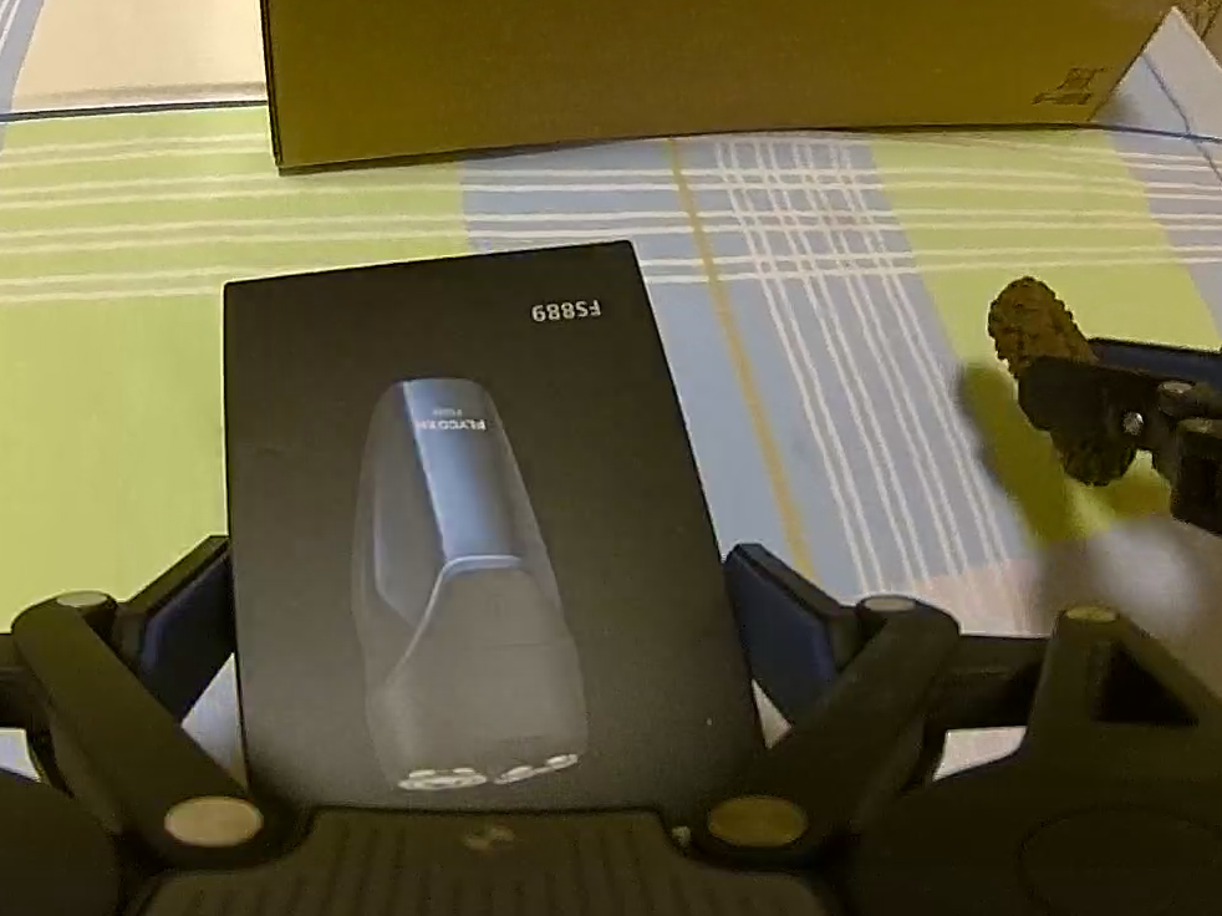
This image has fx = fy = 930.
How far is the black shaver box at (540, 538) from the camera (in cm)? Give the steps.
Physical span ~ 7.5 cm
Endpoints: (232, 566), (710, 524)
Span in pixels = sqrt((710 - 232)**2 + (566 - 524)**2) = 480 px
Distance from the camera = focal length * physical span / span in pixels = 930 * 7.5 / 480 = 14.5 cm
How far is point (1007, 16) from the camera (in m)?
0.265
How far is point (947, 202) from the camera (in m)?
0.298
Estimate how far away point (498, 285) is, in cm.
16.6
